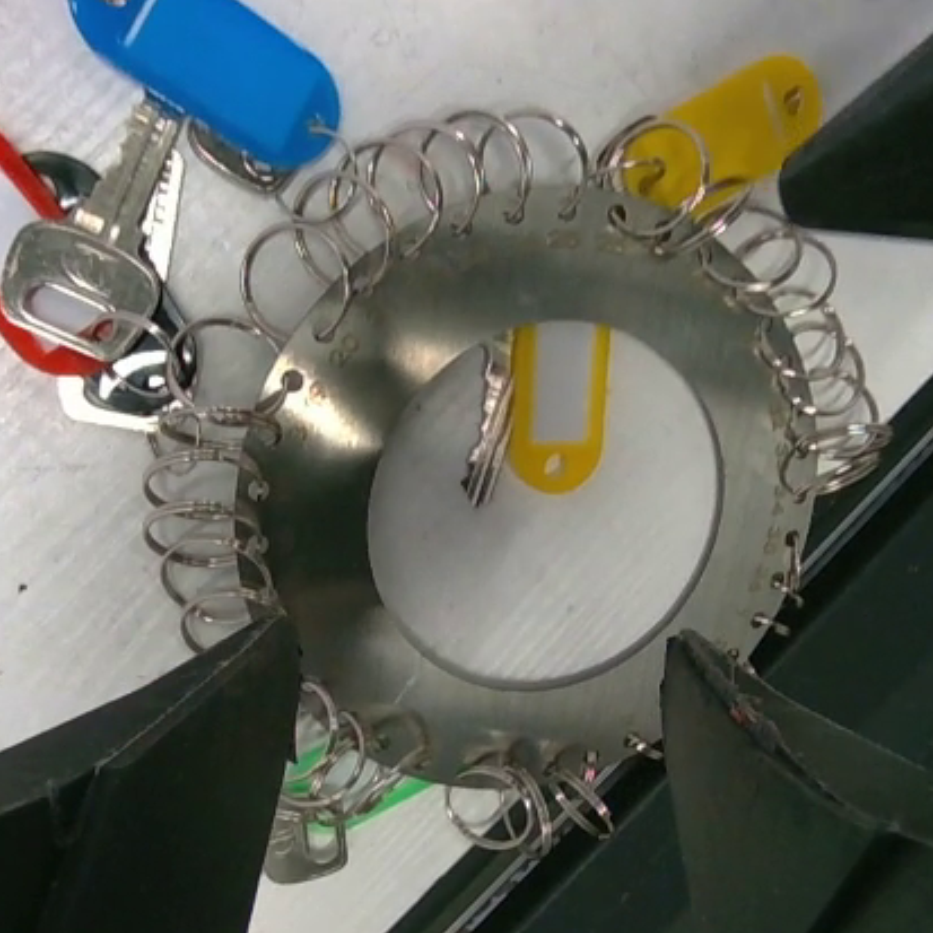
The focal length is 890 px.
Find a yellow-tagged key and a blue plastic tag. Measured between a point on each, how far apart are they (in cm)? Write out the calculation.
Yellow-tagged key: at (559, 360), depth ≈ 19.6 cm
Blue plastic tag: at (190, 46), depth ≈ 15.1 cm
Difference across the image ≈ 8.0 cm
Depth difference = 19.6 − 15.1 = 4.5 cm
Total distance = √(difference across the image² + depth difference²) = √(8.0² + 4.5²) = 9.2 cm
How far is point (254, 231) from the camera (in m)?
0.170
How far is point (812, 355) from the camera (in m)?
0.215
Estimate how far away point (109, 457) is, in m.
0.173
